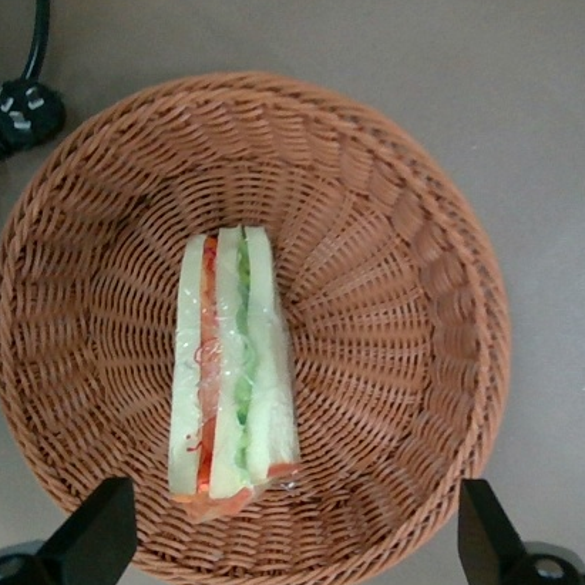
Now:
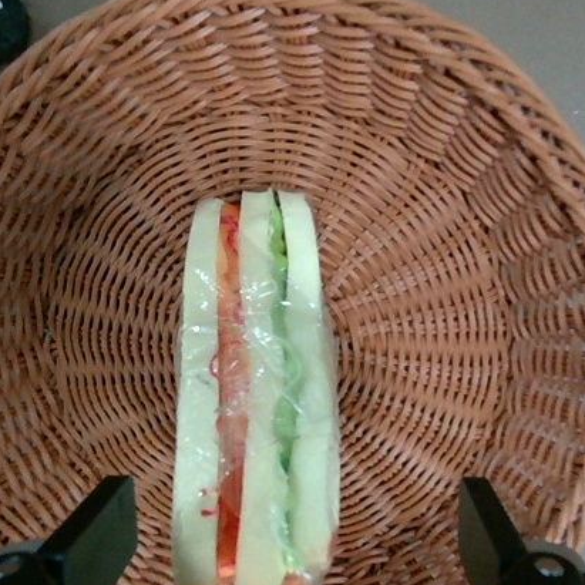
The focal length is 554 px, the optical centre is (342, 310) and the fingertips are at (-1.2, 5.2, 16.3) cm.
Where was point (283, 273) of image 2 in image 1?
[246, 289]
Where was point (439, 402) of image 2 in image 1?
[378, 376]
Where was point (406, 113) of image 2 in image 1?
[336, 162]
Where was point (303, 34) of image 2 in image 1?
[253, 115]
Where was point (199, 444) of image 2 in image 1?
[186, 407]
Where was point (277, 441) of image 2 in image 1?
[235, 403]
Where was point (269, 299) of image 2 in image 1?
[235, 307]
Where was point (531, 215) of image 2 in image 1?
[429, 235]
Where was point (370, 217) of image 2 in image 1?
[316, 239]
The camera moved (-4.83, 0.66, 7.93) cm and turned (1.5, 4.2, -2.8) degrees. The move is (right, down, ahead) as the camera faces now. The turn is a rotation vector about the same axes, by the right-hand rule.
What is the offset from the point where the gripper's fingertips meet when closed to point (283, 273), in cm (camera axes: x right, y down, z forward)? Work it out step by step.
In image 1: (246, 289)
Lens distortion: small
Corrected for the turn = (246, 289) rotated by (-1.5, -4.2, 2.8) degrees = (204, 298)
Disparity in x = 204 − 283 = -79 px
Pixels from centre = 204 − 342 = -138 px
Depth = (focal length × move right − pixels from centre × move ahead) ÷ disparity = (554 × (-4.83) − (-138) × 7.93) ÷ (-79) = (-2675.82 − (-1094.34)) ÷ (-79) = -1581.48 ÷ (-79) = 20.0 cm
Right of the camera = (x − centre x) × depth ÷ focal length = (283 − 342) × 20.0 ÷ 554 = -2.1 cm
Down from the camera = (y − centre y) × depth ÷ focal length = (273 − 310) × 20.0 ÷ 554 = -1.3 cm
From the fingertips = (right, down, depth) − fingertips = (-2.1, -1.3, 20.0) − (-1.2, 5.2, 16.3) = (-0.9, -6.5, 3.7) cm
Between the fingers? no
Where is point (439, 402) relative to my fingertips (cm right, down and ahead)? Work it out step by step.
In image 1: (378, 376)
Lens distortion: small
Corrected for the turn = (378, 376) rotated by (-1.5, -4.2, 2.8) degrees = (334, 391)
Disparity in x = 334 − 439 = -105 px
Pixels from centre = 334 − 342 = -8 px
Depth = (focal length × move right − pixels from centre × move ahead) ÷ disparity = (554 × (-4.83) − (-8) × 7.93) ÷ (-105) = (-2675.82 − (-63.44)) ÷ (-105) = -2612.38 ÷ (-105) = 24.9 cm
Right of the camera = (x − centre x) × depth ÷ focal length = (439 − 342) × 24.9 ÷ 554 = 4.4 cm
Down from the camera = (y − centre y) × depth ÷ focal length = (402 − 310) × 24.9 ÷ 554 = 4.1 cm
From the fingertips = (right, down, depth) − fingertips = (4.4, 4.1, 24.9) − (-1.2, 5.2, 16.3) = (5.6, -1.1, 8.6) cm
Between the fingers? no
